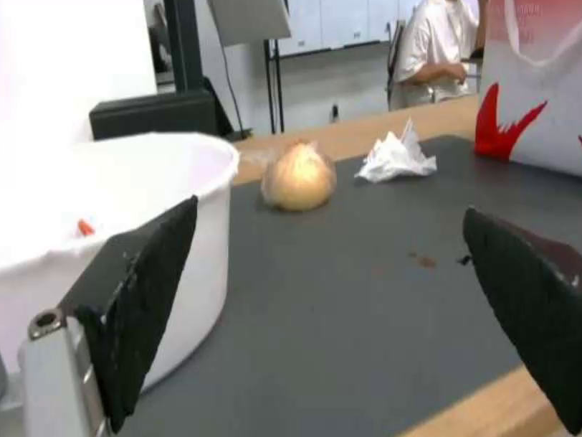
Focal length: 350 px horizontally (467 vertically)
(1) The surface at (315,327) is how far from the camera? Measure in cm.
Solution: 26.2 centimetres
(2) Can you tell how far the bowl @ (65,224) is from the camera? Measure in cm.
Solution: 33.5 centimetres
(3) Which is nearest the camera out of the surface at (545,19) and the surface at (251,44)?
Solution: the surface at (545,19)
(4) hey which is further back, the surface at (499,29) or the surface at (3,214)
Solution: the surface at (499,29)
